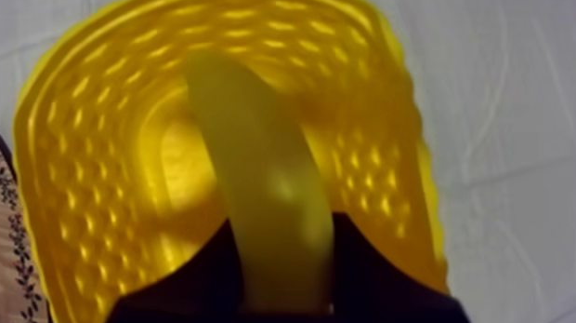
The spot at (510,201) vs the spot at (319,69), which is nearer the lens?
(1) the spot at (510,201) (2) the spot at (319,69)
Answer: (2) the spot at (319,69)
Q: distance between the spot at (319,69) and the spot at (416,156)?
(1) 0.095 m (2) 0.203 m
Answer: (1) 0.095 m
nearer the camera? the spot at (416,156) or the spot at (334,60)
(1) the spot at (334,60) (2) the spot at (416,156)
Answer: (2) the spot at (416,156)
